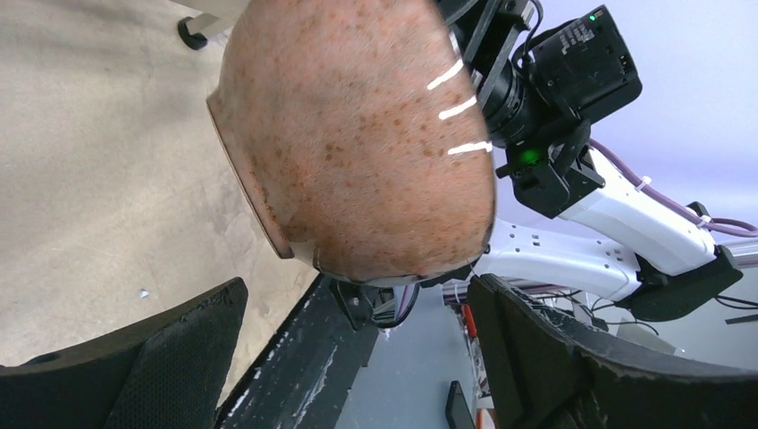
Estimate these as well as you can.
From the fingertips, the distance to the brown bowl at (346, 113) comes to 7.3 centimeters.
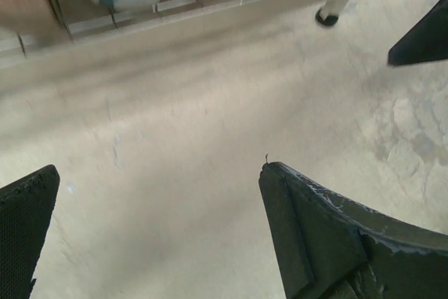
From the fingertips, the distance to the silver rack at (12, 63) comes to 15.2 centimeters.
